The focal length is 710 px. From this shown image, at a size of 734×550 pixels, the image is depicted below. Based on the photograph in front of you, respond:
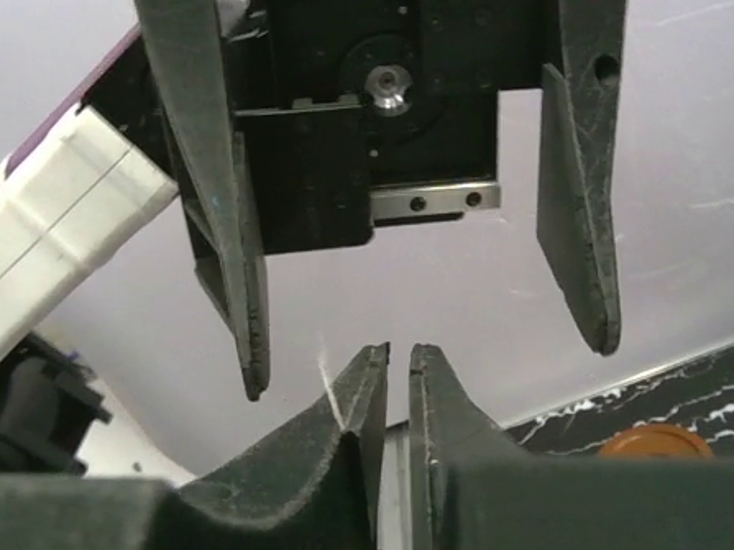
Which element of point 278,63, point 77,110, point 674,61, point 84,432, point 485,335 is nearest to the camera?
point 278,63

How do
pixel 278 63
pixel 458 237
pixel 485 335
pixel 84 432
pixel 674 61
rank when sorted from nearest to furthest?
1. pixel 278 63
2. pixel 84 432
3. pixel 674 61
4. pixel 458 237
5. pixel 485 335

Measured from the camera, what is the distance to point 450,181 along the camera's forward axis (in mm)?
249

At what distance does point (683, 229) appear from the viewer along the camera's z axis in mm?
696

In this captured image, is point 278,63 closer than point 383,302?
Yes

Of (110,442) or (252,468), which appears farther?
(110,442)

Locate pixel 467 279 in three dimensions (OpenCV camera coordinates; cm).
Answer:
(10.4, 0.5, 72.9)

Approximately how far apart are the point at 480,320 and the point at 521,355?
67 mm

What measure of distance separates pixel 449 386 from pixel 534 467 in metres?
0.081

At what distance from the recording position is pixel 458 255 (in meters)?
0.714

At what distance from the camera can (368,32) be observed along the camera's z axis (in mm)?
225

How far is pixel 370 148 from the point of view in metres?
0.238

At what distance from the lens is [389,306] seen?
29.30 inches

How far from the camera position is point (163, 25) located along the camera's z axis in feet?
0.628

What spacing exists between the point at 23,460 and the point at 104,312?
0.388m

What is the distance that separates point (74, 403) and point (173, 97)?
28.7cm

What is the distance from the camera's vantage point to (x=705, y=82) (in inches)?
24.52

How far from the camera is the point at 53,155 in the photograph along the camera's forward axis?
30.9 centimetres

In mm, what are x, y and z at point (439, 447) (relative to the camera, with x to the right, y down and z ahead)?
(9, 21, 88)

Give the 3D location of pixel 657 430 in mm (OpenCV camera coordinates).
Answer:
(273, 146, 644)

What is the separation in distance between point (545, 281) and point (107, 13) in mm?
474

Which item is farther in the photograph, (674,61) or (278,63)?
(674,61)

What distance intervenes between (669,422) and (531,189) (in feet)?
0.855
